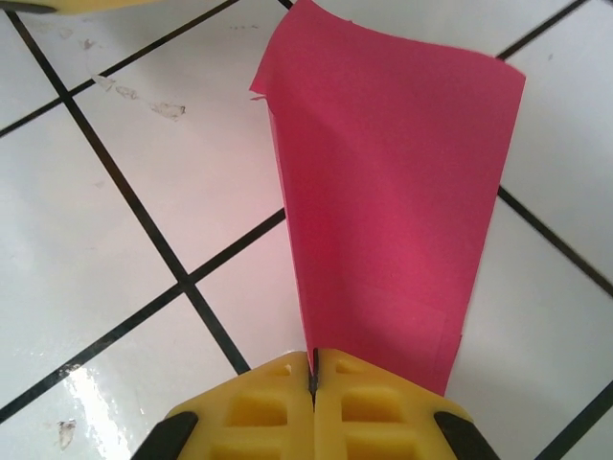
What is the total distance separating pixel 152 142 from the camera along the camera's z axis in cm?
14.3

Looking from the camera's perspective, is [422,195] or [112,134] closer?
[422,195]

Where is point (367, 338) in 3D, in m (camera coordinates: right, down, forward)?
(0.018, 0.030, 0.110)

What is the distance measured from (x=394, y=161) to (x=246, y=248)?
5.8cm

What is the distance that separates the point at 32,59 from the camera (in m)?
0.164

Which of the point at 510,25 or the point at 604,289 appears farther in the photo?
the point at 510,25

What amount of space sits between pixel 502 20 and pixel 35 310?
0.673ft

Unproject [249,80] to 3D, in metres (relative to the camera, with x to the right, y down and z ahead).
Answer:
(-0.023, -0.062, 0.151)

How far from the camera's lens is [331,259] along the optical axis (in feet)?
0.390

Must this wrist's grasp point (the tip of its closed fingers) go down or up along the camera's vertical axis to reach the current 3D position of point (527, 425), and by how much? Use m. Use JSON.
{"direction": "down", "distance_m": 0.017}

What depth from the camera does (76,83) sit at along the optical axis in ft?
0.515

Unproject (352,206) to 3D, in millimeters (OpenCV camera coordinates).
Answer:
(15, -9, 124)

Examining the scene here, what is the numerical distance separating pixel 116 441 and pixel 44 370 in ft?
0.106

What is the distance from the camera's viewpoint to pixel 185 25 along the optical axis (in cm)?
16.5

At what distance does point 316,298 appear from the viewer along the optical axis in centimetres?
11.5

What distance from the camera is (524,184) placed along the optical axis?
126 millimetres

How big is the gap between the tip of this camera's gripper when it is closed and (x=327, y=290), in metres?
0.028

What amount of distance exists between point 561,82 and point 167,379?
172 mm

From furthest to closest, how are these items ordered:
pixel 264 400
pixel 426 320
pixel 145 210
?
pixel 145 210 > pixel 426 320 > pixel 264 400

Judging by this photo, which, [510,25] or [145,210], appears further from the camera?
[510,25]

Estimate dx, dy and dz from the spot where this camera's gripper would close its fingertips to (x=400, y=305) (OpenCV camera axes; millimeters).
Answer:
(26, -13, 20)

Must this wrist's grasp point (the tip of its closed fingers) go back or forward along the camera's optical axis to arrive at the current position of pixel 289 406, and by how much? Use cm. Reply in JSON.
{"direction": "back", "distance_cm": 2.7}

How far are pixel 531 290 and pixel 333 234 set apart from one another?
0.062 metres

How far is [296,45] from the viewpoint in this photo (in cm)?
15.3

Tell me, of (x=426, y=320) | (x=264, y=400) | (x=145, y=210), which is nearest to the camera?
(x=264, y=400)

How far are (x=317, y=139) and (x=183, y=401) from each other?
9.5 centimetres

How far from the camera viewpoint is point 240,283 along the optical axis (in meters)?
0.120
